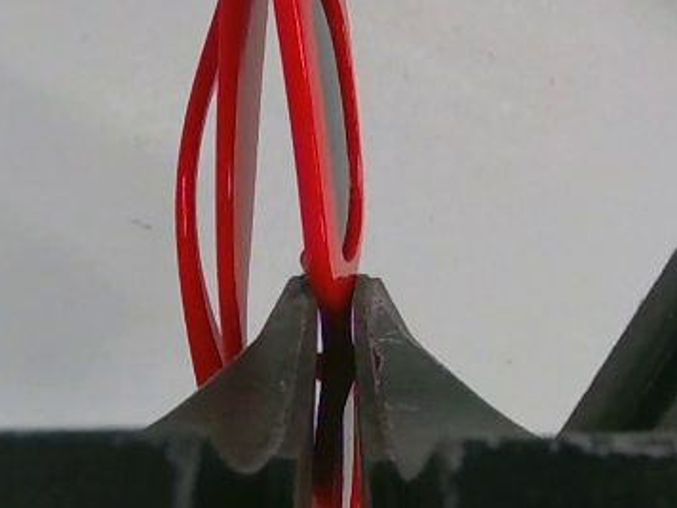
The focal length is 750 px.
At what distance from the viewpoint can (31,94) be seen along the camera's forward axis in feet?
1.093

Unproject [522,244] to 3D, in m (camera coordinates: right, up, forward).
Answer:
(0.090, 0.005, 0.362)

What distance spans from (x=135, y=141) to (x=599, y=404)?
0.262 meters

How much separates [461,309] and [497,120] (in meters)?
0.093

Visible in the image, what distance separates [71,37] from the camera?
331mm

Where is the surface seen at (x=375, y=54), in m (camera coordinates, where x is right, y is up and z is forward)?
(0.017, 0.094, 0.344)

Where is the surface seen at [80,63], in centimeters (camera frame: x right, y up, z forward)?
(-11.7, 8.6, 33.3)

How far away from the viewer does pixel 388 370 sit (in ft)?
0.350

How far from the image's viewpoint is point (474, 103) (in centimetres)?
35.0

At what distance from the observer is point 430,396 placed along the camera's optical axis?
3.76 inches

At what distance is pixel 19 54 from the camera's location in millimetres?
330

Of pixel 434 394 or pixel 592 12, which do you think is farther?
pixel 592 12

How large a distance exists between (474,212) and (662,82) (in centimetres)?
11.2

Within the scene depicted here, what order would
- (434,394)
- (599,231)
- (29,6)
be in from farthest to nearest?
1. (599,231)
2. (29,6)
3. (434,394)

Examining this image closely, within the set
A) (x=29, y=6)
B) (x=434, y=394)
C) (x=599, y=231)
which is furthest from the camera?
(x=599, y=231)

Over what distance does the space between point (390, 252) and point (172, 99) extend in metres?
0.124

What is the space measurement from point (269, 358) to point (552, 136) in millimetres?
278

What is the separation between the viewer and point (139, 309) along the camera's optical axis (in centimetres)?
35.0

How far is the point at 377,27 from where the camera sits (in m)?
0.342

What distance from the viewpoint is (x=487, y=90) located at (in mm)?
350

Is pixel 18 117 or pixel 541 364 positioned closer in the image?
pixel 18 117

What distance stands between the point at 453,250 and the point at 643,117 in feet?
0.373

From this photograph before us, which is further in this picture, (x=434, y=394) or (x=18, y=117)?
(x=18, y=117)
